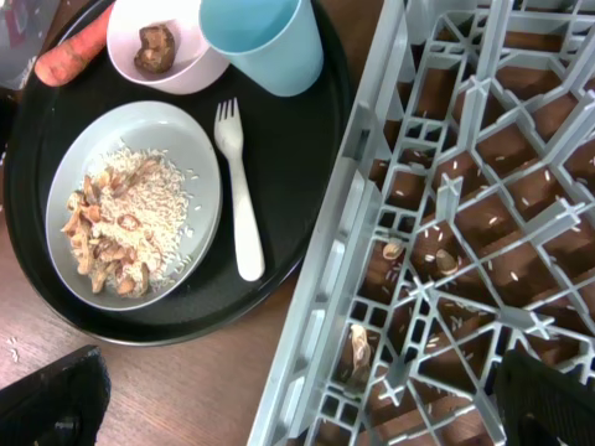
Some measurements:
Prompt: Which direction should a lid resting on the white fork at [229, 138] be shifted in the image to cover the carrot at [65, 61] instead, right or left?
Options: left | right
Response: left

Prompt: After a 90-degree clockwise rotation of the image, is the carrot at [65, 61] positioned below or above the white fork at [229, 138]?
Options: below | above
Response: above

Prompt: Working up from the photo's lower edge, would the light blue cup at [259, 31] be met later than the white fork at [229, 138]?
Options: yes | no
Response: yes

